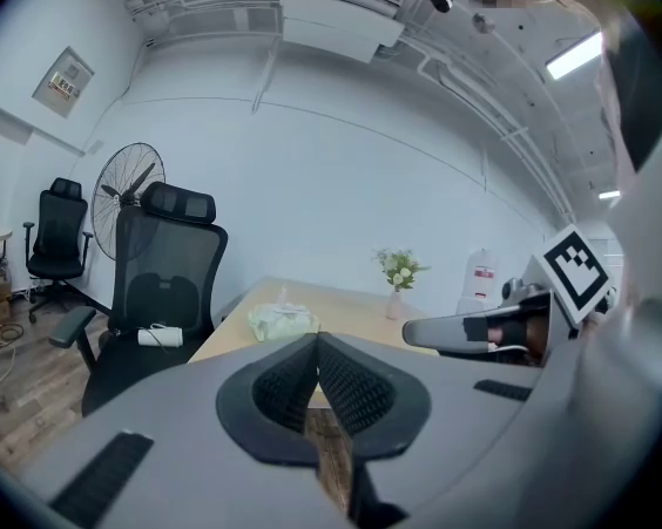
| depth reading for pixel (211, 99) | 95.9 centimetres |
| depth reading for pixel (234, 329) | 37.1 centimetres |
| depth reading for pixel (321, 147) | 121.1 centimetres |
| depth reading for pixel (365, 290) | 135.6 centimetres |
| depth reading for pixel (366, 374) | 7.3 centimetres |
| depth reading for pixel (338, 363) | 9.0 centimetres |
